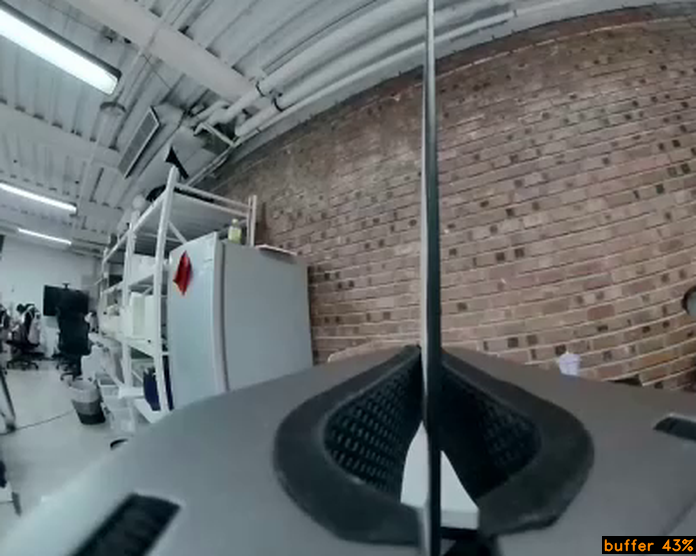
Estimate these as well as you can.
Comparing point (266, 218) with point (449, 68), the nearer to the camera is point (449, 68).
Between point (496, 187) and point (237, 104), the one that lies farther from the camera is point (237, 104).
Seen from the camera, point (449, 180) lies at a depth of 1059 millimetres.
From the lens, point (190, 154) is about 2088 millimetres away.
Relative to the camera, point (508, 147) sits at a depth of 888 millimetres.
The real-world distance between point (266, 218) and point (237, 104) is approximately 798 millimetres.
